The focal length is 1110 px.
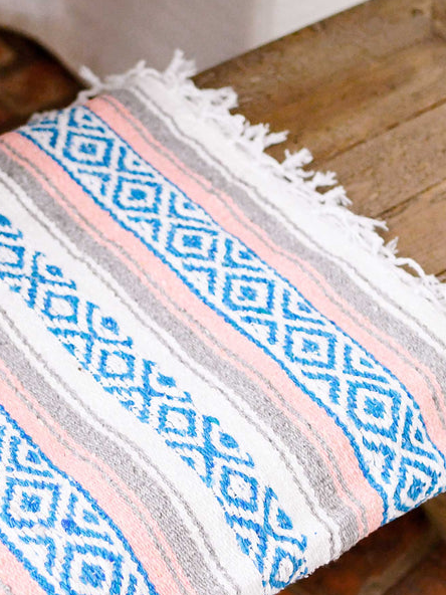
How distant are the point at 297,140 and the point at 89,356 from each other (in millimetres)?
415

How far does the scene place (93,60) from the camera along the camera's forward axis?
2084 millimetres

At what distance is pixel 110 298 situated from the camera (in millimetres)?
1096

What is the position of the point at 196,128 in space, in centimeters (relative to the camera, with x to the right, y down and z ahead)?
(-3, -20, 128)

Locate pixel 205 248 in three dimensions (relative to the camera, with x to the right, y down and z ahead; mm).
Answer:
(-18, -50, 1148)

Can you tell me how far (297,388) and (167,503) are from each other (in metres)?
0.17

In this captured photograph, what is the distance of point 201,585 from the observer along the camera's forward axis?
94 centimetres

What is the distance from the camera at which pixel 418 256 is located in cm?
120

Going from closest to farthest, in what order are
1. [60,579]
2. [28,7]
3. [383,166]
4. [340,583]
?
[60,579]
[383,166]
[340,583]
[28,7]

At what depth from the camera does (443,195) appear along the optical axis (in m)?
1.26

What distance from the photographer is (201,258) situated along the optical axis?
1137mm

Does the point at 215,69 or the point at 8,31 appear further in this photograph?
the point at 8,31

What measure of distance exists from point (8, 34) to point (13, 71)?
0.13m

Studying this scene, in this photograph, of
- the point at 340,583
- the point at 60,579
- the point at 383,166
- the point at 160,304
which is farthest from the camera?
the point at 340,583

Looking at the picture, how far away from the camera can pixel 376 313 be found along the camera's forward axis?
3.63 ft

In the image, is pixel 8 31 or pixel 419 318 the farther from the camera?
pixel 8 31

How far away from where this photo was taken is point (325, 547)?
1.00 m

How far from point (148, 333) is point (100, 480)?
0.56ft

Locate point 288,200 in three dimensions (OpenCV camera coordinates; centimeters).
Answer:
(7, -11, 121)

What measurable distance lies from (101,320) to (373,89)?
1.65 feet

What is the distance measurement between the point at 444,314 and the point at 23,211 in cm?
45

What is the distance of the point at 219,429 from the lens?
998 mm

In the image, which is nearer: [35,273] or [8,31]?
[35,273]
